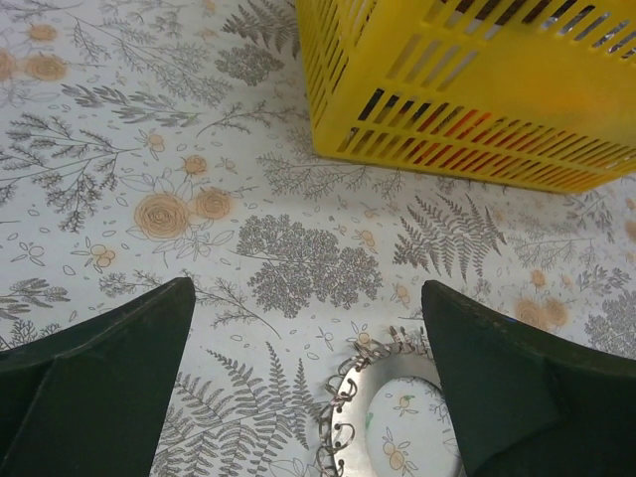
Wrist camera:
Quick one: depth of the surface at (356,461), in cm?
The camera is 27 cm from the surface at (356,461).

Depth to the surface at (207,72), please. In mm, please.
The depth is 376 mm.

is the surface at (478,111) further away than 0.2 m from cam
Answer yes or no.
yes

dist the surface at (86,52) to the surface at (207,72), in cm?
My estimate is 10 cm.

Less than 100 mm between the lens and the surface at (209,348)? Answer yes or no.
no

